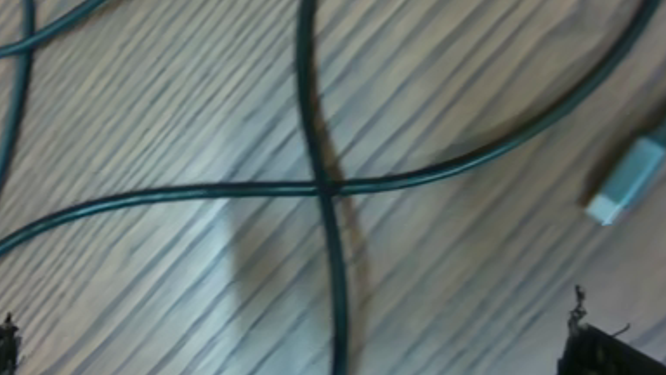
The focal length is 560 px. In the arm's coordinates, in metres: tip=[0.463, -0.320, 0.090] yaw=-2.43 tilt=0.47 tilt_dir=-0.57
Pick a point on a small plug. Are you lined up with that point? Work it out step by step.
Small plug: pixel (630, 177)
Where the gripper would land: (332, 260)
Gap right in the picture ≈ 0.087 m
Gap up in the picture ≈ 0.028 m
Picture right, in the arm's axes = (cos(yaw), sin(yaw)) = (cos(-2.43), sin(-2.43)) = (-0.757, -0.653)
Picture up, in the arm's axes = (-sin(yaw), cos(yaw)) = (0.653, -0.757)
Move = gap right × picture right + gap up × picture up = 0.087 × (-0.757, -0.653) + 0.028 × (0.653, -0.757) = (-0.048, -0.078) m
Target = tip + move = (0.463, -0.320) + (-0.048, -0.078) = (0.415, -0.398) m
Distance to move = √((-0.048)² + (-0.078)²) = 0.092 m
Lined up (within 0.02 m)? 0.092 ≥ 0.02, so no
